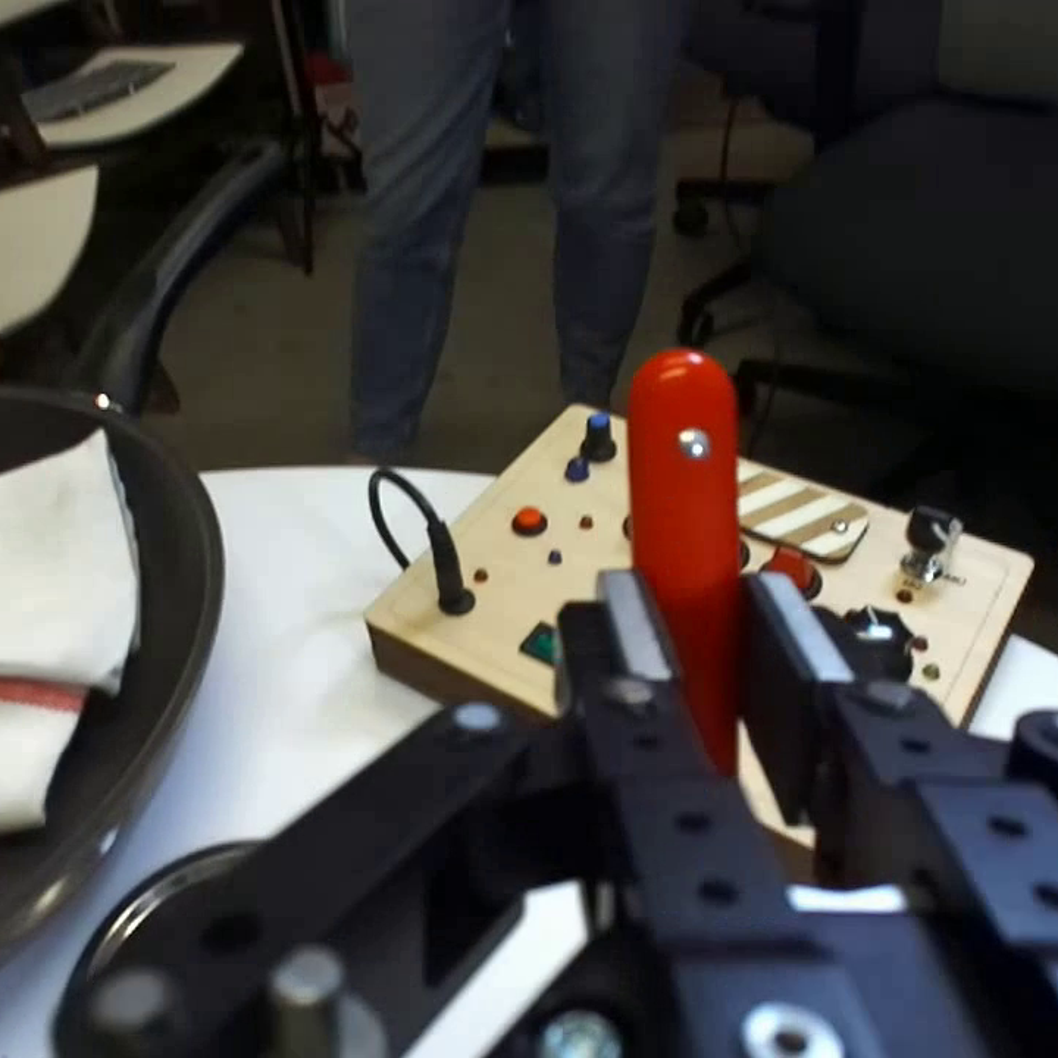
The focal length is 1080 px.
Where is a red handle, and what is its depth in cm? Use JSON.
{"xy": [685, 487], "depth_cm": 16.5}
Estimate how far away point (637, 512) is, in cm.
17.0
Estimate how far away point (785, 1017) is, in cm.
7.4
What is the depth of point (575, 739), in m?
0.128
